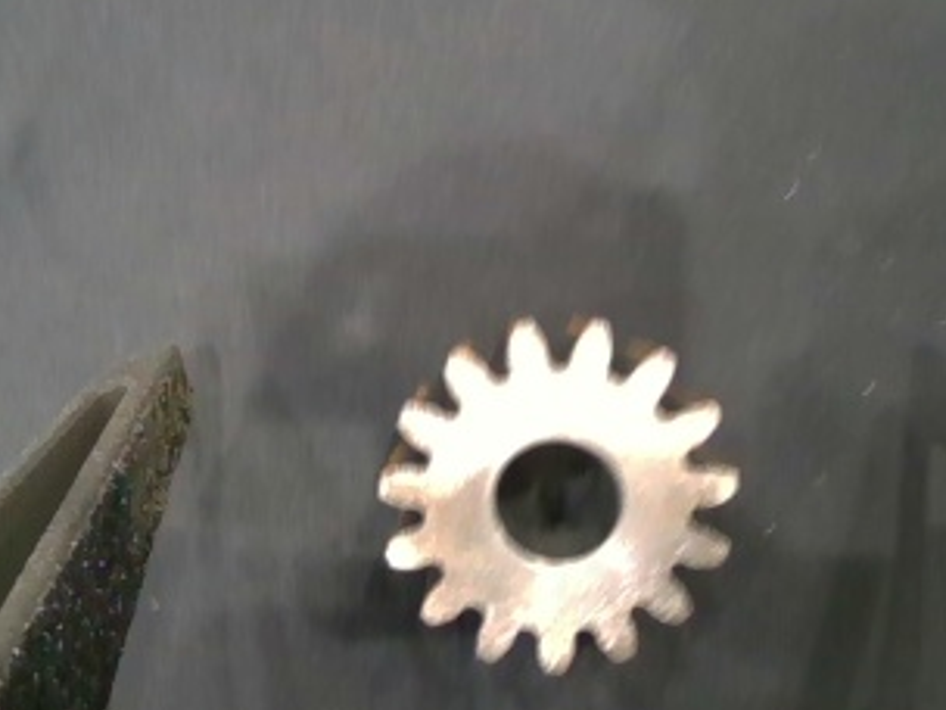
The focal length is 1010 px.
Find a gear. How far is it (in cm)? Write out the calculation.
Position in the image: (567, 418)
Endpoints: (380, 489), (719, 502)
Apparent span = sqrt((719 - 380)**2 + (502 - 489)**2) = 339 px
True span ~ 4.2 cm
Depth = focal length * true span / apparent span = 1010 * 4.2 / 339 = 12.5 cm
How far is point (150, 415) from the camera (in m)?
0.112
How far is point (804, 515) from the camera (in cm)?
14.4
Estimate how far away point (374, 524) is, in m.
0.145
